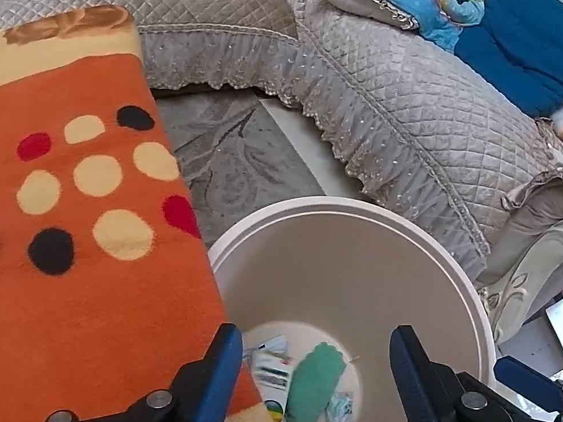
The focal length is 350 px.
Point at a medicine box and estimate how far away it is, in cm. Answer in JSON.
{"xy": [272, 373], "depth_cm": 41.6}
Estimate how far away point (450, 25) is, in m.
0.81
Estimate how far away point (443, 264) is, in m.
0.32
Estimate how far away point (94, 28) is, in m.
0.28
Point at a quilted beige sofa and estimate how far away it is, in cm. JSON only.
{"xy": [406, 106], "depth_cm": 68.2}
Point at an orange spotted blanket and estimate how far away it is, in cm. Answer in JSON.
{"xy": [36, 197], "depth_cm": 15.8}
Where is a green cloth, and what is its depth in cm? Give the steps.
Position in the image: (317, 388)
Edge pixels: (291, 379), (331, 397)
Apparent size = sqrt((331 - 291)^2 + (397 - 379)^2) = 44 px
True size ≈ 5.8 cm
Depth = focal length * true size / apparent size = 350 * 5.8 / 44 = 46.1 cm
